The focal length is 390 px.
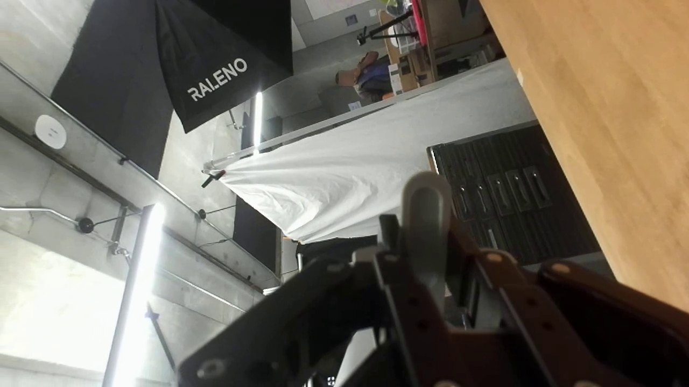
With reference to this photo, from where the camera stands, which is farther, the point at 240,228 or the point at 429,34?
the point at 240,228

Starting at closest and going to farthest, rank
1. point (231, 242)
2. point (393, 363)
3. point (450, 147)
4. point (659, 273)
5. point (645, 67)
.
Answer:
1. point (393, 363)
2. point (645, 67)
3. point (659, 273)
4. point (450, 147)
5. point (231, 242)

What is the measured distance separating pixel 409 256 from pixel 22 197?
2696mm

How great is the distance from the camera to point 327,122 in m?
2.102

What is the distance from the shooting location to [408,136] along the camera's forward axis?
205.6 cm

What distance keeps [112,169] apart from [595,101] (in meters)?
3.056

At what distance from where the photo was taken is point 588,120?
409mm

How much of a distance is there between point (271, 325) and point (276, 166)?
7.050 feet

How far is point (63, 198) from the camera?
2.395 m

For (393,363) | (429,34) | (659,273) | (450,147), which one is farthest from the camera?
(429,34)

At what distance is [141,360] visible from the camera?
2.540 metres

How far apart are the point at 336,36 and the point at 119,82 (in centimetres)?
356.3

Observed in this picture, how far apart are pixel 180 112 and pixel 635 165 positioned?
1.045m

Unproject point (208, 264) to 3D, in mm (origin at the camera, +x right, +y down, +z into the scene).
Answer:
(-1232, 620, 3544)

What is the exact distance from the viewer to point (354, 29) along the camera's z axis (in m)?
5.751

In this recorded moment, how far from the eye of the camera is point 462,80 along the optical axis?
191.8 cm

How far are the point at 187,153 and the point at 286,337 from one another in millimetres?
3890

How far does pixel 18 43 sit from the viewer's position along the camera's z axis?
2.354 metres

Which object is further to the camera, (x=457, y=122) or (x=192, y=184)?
(x=192, y=184)

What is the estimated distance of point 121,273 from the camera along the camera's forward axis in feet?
8.698

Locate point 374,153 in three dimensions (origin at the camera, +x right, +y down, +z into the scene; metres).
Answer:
(0.156, -0.223, 2.139)

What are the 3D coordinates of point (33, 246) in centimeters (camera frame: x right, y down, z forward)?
(-161.9, 26.9, 204.8)

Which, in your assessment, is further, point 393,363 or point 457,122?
point 457,122
